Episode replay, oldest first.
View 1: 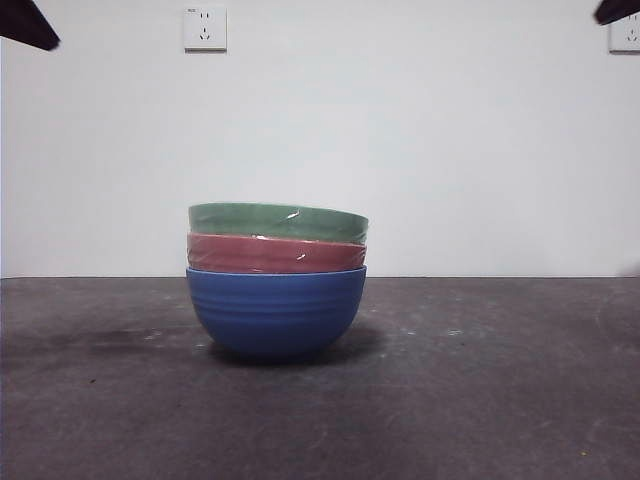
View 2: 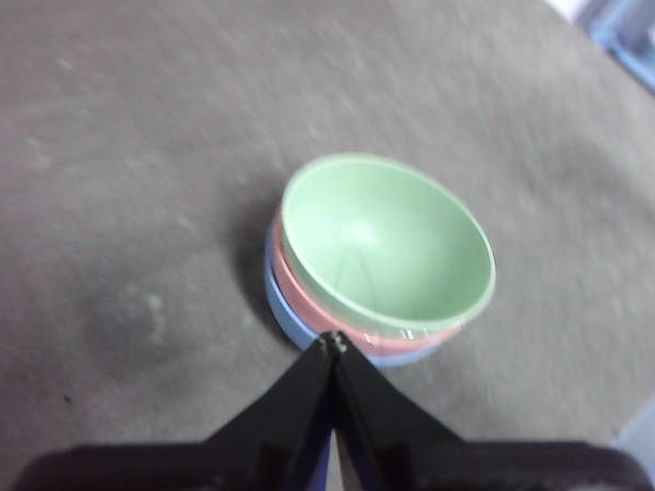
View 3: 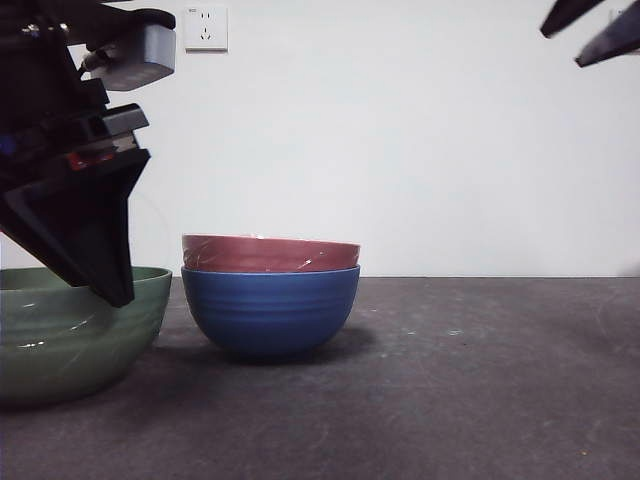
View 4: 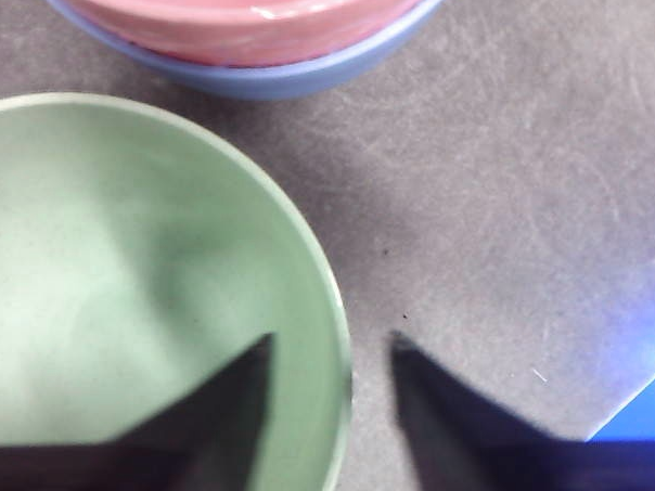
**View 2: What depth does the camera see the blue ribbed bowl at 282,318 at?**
Around 332mm.

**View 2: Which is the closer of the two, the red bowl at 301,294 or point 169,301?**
It looks like the red bowl at 301,294 is nearer.

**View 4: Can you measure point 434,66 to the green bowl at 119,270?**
The distance is about 157mm.

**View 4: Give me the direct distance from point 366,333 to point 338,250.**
It comes to 37mm.

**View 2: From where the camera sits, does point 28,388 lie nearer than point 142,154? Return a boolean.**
true

